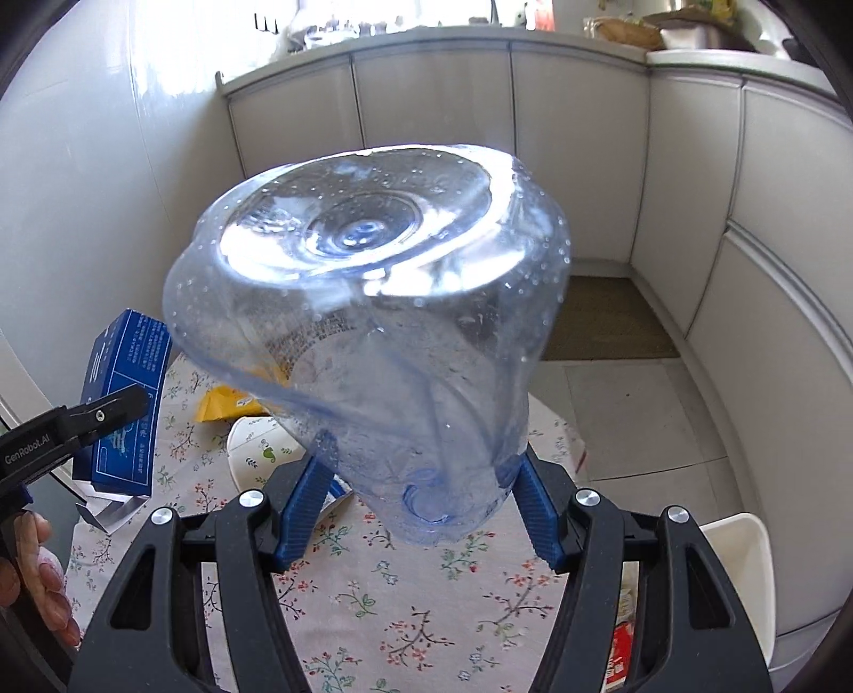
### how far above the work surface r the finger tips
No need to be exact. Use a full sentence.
The tool tip's height over the work surface is 17 cm.

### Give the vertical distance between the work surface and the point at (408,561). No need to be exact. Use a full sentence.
The point at (408,561) is 0 cm above the work surface.

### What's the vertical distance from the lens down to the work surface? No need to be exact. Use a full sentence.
The lens's height over the work surface is 28 cm.

